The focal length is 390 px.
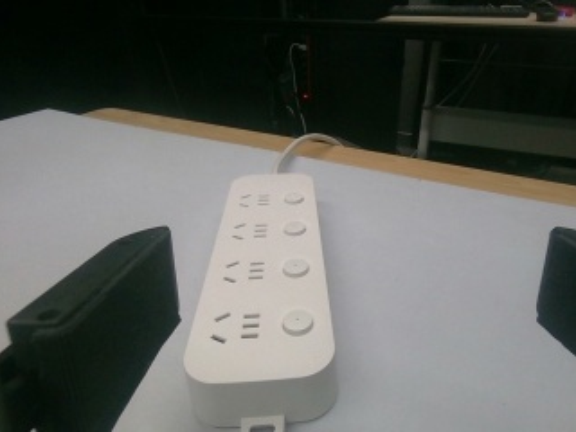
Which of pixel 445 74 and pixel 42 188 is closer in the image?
pixel 42 188

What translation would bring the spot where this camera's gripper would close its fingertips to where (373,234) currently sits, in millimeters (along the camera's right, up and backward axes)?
(53, -7, -198)

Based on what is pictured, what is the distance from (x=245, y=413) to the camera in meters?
0.171

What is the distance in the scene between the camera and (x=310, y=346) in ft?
0.570

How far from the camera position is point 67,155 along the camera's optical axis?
47.4 cm

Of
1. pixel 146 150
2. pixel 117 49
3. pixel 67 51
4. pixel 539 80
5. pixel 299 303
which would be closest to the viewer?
pixel 299 303

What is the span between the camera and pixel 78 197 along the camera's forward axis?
377 mm

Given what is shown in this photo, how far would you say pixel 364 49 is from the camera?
186.6 cm

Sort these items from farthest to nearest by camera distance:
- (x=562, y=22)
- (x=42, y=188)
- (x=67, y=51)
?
(x=67, y=51)
(x=562, y=22)
(x=42, y=188)

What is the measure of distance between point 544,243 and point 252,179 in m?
0.236

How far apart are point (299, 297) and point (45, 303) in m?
0.147

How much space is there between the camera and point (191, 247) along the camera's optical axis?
30.0 centimetres

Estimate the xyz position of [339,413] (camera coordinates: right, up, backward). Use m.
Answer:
(0.024, -0.093, -0.182)

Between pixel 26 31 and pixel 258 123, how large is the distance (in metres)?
0.889

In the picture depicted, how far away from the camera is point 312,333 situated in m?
0.180

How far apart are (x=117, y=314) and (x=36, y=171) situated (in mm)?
438

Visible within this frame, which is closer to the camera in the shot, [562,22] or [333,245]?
[333,245]

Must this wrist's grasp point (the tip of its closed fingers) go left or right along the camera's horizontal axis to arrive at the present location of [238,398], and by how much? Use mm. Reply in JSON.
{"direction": "left", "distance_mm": 37}

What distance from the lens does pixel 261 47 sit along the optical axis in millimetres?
1599

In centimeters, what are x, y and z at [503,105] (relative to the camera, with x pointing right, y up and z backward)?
(104.8, 53.9, -183.3)

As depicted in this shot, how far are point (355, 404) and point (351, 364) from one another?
0.90 inches

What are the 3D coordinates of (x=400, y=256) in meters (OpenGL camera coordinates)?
(0.083, -0.030, -0.284)

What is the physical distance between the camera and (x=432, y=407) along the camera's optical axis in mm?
181

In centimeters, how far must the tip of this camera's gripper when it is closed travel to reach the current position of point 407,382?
12.1

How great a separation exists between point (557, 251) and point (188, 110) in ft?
5.594

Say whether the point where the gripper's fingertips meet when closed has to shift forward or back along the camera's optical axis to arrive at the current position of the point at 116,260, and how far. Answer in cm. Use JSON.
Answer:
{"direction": "back", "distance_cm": 3.4}

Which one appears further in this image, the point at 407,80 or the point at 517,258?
the point at 407,80
